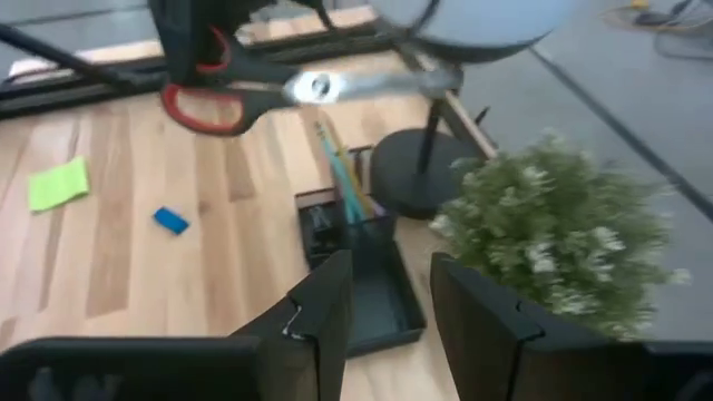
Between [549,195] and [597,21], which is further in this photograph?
[597,21]

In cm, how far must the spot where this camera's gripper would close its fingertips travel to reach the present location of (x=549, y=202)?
20.0

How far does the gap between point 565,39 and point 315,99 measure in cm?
271.4

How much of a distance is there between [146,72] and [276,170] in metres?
0.35

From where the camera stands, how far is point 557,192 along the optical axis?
0.857 ft

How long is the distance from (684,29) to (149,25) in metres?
3.56

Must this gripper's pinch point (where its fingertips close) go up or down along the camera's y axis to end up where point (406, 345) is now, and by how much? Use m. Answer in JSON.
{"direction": "down", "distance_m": 0.140}

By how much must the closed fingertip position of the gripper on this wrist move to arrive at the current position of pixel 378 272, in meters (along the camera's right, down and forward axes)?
(0.015, 0.067, 0.333)

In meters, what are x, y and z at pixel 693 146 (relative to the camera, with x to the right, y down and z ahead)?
(1.659, -0.275, 1.765)

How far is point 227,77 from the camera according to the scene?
22.6cm

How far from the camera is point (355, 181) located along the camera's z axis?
420 mm

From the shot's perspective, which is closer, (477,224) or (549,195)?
(549,195)

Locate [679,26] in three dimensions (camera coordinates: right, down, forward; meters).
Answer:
(2.129, -1.165, 2.372)

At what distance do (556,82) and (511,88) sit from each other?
11.11 inches

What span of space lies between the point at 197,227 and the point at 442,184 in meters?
0.34

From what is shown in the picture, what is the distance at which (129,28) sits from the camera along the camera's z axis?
2379 mm

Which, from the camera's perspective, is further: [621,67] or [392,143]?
[621,67]

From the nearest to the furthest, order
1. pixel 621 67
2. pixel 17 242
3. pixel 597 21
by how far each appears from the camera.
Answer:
pixel 17 242 < pixel 621 67 < pixel 597 21

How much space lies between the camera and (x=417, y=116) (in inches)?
24.12

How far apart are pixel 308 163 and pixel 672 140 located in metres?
2.08

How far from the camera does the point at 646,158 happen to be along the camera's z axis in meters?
1.72

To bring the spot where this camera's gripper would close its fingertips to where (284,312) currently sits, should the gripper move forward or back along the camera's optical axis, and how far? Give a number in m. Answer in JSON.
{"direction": "back", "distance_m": 0.042}

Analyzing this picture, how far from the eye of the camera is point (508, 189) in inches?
10.58

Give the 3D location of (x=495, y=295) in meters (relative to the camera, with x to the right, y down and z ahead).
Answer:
(0.029, 0.020, 0.076)

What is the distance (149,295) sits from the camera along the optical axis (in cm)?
42.8

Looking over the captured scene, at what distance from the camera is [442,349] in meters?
0.40

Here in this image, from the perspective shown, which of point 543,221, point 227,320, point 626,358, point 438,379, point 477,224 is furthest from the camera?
point 227,320
